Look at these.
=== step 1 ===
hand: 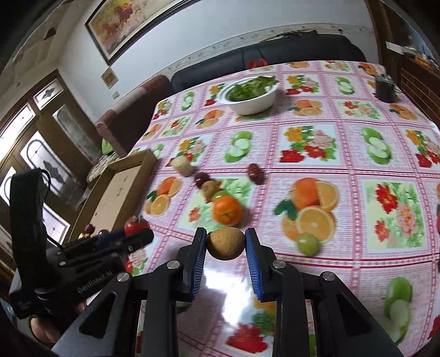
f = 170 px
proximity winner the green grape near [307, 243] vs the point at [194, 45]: the green grape near [307, 243]
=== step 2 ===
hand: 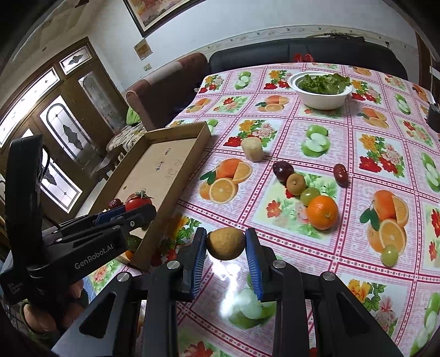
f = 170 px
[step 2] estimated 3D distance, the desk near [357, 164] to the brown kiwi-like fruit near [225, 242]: 22.3 cm
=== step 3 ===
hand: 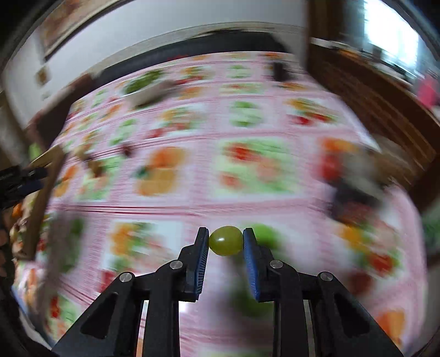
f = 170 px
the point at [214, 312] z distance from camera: 11.2 cm
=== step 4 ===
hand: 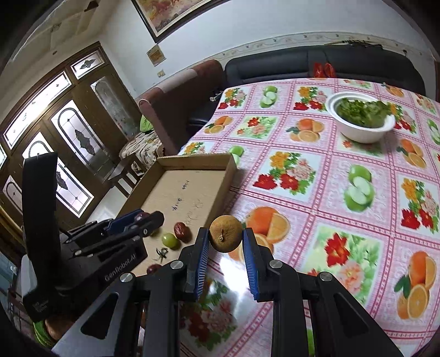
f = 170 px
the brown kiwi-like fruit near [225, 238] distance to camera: 11.1 cm
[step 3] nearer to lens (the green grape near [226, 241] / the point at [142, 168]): the green grape near [226, 241]
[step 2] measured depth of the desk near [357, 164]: 19.0 cm
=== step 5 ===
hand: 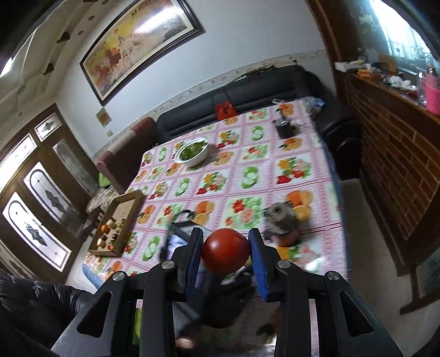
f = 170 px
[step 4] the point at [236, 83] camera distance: 133.7 cm
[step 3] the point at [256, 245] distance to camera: 9.5 cm
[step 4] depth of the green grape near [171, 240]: 23.4 cm
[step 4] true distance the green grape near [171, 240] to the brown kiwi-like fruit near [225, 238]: 15.3 cm
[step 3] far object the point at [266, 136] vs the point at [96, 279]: the point at [266, 136]
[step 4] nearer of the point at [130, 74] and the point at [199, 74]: the point at [199, 74]
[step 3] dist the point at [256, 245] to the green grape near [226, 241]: 2.9 cm
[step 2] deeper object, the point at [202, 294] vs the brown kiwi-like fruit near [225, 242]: the point at [202, 294]
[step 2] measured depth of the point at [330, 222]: 14.4 cm
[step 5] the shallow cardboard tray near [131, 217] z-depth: 55.8 cm
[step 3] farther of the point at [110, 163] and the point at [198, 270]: the point at [110, 163]
